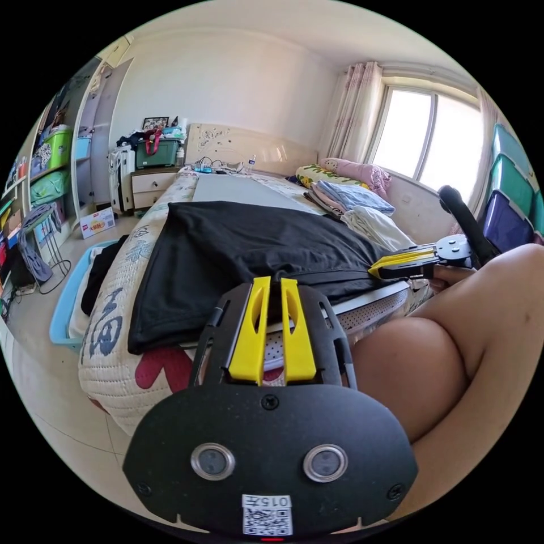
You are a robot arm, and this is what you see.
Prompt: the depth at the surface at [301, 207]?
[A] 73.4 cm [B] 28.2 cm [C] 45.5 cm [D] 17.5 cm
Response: A

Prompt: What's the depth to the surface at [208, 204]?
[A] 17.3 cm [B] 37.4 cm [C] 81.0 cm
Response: B

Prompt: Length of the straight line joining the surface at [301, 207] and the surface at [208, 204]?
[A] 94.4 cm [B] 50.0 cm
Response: B

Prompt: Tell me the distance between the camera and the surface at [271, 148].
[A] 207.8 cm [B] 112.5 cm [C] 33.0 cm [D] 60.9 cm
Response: A

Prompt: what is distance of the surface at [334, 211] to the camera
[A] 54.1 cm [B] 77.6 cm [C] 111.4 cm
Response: B

